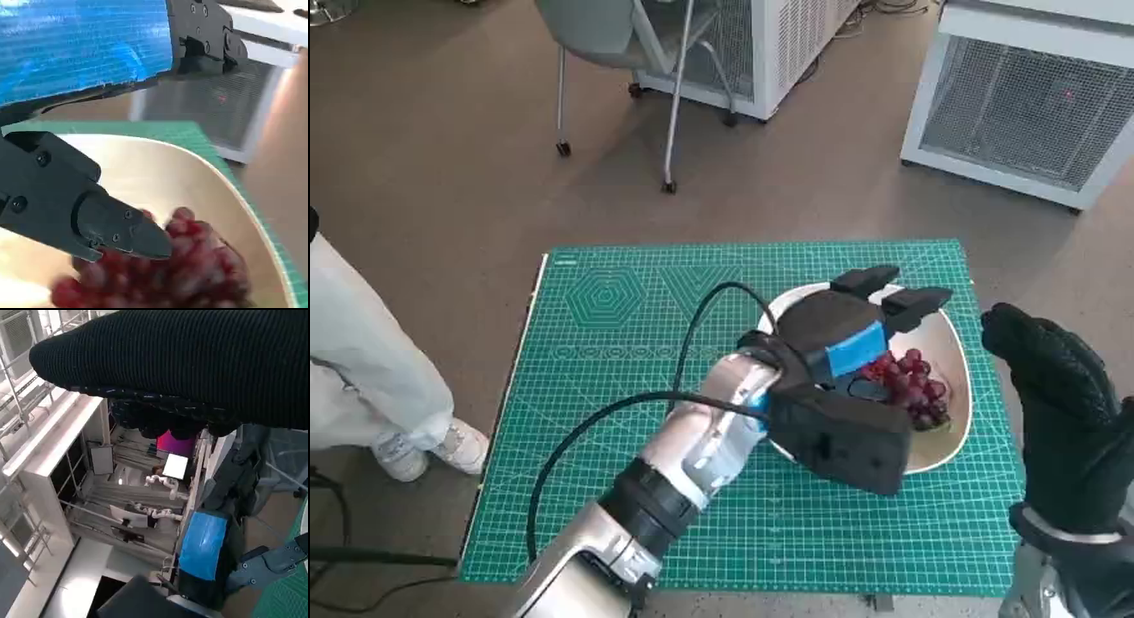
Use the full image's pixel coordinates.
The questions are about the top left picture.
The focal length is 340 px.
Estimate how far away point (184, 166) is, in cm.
31.2
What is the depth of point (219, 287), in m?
0.217
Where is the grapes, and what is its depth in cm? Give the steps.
Location: (186, 274)
Endpoints: (51, 291), (244, 260)
Size in the image = sqrt((244 - 51)**2 + (291 - 260)**2) = 195 px
Actual size ~ 13.1 cm
Distance from the camera = focal length * actual size / size in the image = 340 * 13.1 / 195 = 22.8 cm
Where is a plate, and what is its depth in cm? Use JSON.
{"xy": [161, 166], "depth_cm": 31.6}
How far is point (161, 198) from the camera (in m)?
0.319
